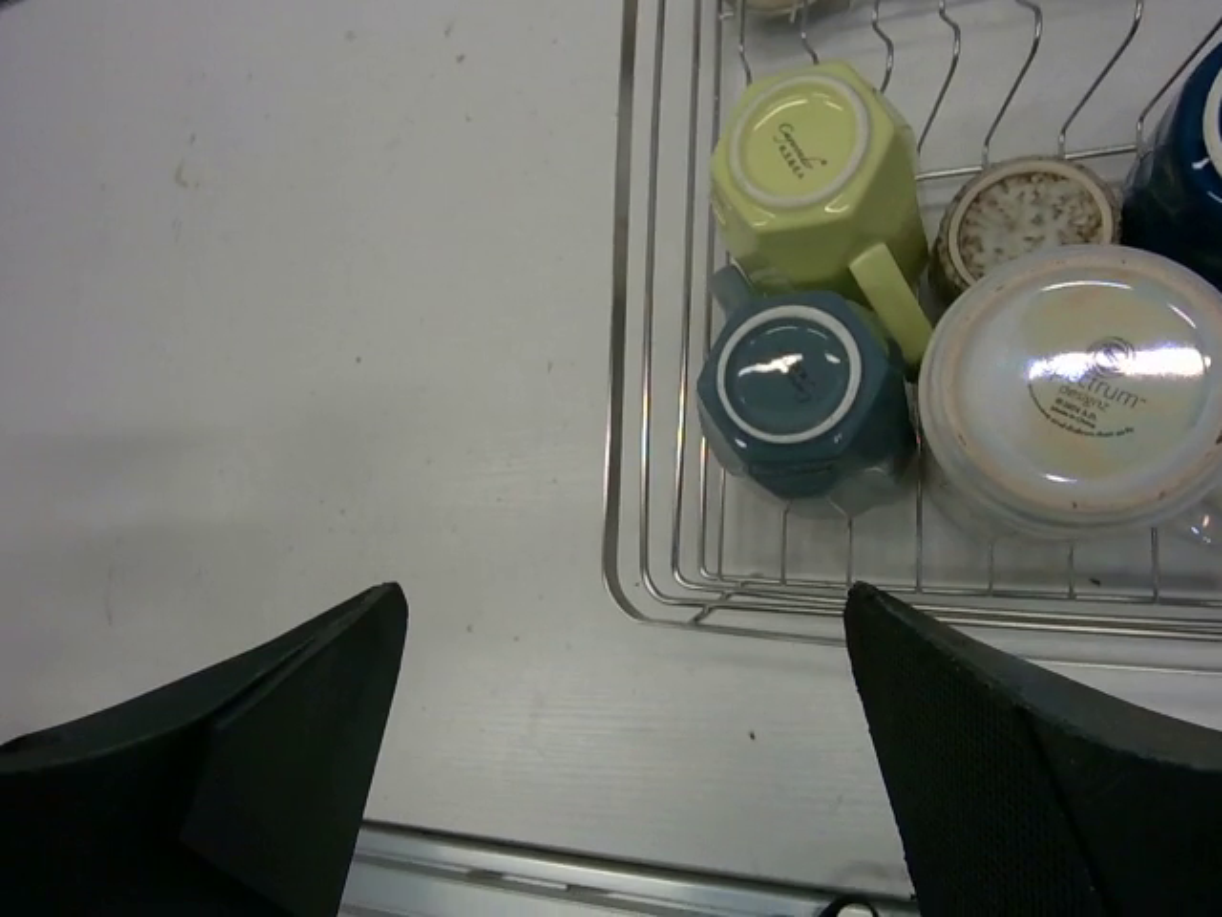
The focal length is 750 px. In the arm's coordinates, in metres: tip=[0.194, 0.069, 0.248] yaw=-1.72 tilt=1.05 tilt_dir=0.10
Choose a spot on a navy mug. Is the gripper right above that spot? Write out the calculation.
Navy mug: pixel (1173, 191)
Where the gripper would land: (817, 563)
Offset right in the image ≈ 0.136 m
Offset up in the image ≈ 0.123 m
Image right, in the arm's axes = (cos(yaw), sin(yaw)) = (cos(-1.72), sin(-1.72)) = (-0.149, -0.989)
Image up, in the arm's axes = (-sin(yaw), cos(yaw)) = (0.989, -0.149)
Move = offset right × image right + offset up × image up = 0.136 × (-0.149, -0.989) + 0.123 × (0.989, -0.149) = (0.101, -0.153) m
New position = tip + move = (0.194, 0.069) + (0.101, -0.153) = (0.295, -0.084) m
Distance to move = √(0.101² + (-0.153)²) = 0.183 m
Lined up (within 0.02 m)? 0.183 ≥ 0.02, so no
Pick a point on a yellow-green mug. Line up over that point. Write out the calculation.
Yellow-green mug: pixel (816, 211)
Where the gripper would land: (817, 563)
Offset right in the image ≈ 0.025 m
Offset up in the image ≈ 0.118 m
Image right, in the arm's axes = (cos(yaw), sin(yaw)) = (cos(-1.72), sin(-1.72)) = (-0.149, -0.989)
Image up, in the arm's axes = (-sin(yaw), cos(yaw)) = (0.989, -0.149)
Move = offset right × image right + offset up × image up = 0.025 × (-0.149, -0.989) + 0.118 × (0.989, -0.149) = (0.113, -0.042) m
New position = tip + move = (0.194, 0.069) + (0.113, -0.042) = (0.307, 0.027) m
Distance to move = √(0.113² + (-0.042)²) = 0.121 m
Lined up already (within 0.02 m)? 0.121 ≥ 0.02, so no
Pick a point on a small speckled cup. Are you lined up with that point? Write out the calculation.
Small speckled cup: pixel (1028, 205)
Where the gripper would land: (817, 563)
Offset right in the image ≈ 0.096 m
Offset up in the image ≈ 0.140 m
Image right, in the arm's axes = (cos(yaw), sin(yaw)) = (cos(-1.72), sin(-1.72)) = (-0.149, -0.989)
Image up, in the arm's axes = (-sin(yaw), cos(yaw)) = (0.989, -0.149)
Move = offset right × image right + offset up × image up = 0.096 × (-0.149, -0.989) + 0.140 × (0.989, -0.149) = (0.124, -0.116) m
New position = tip + move = (0.194, 0.069) + (0.124, -0.116) = (0.318, -0.047) m
Distance to move = √(0.124² + (-0.116)²) = 0.170 m
Lined up (within 0.02 m)? 0.170 ≥ 0.02, so no
